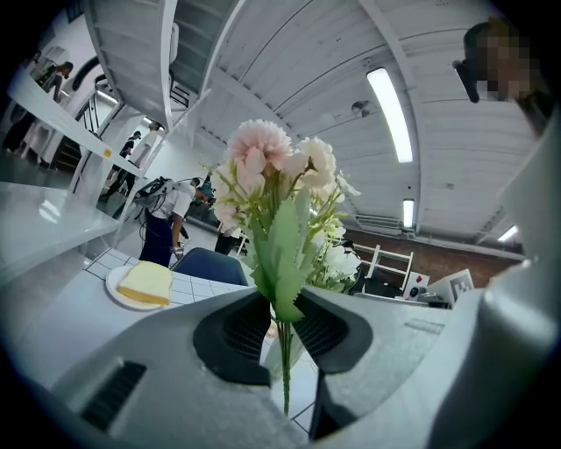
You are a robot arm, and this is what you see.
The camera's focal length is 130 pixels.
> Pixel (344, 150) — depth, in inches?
80 inches.
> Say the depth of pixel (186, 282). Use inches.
13 inches.
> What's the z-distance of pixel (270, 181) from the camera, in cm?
9 centimeters.
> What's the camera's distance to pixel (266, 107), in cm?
176 centimeters.
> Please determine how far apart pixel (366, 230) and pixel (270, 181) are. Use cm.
459 centimeters.
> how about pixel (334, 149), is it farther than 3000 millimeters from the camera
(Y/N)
N.
